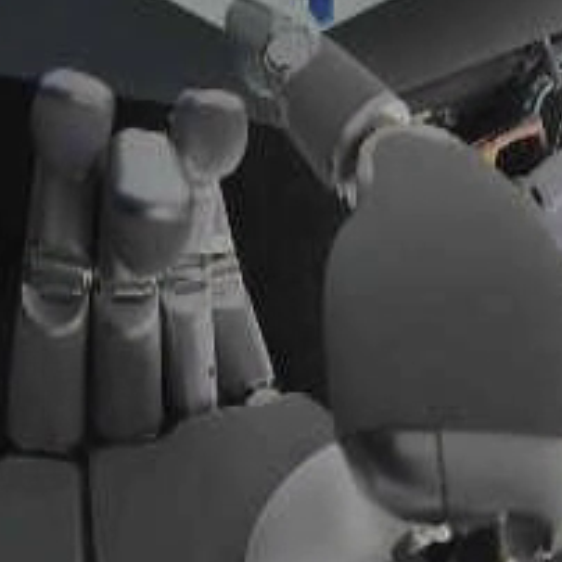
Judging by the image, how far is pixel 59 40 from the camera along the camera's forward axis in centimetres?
22.8

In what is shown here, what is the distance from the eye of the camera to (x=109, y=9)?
0.708 feet

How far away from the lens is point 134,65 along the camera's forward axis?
1.001 ft

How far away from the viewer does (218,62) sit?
13.93 inches

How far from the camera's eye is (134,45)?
0.273 m

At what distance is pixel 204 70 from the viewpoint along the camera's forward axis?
363 millimetres

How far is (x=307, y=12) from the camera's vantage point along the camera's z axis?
0.942 feet

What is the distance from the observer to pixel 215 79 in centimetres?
38.8
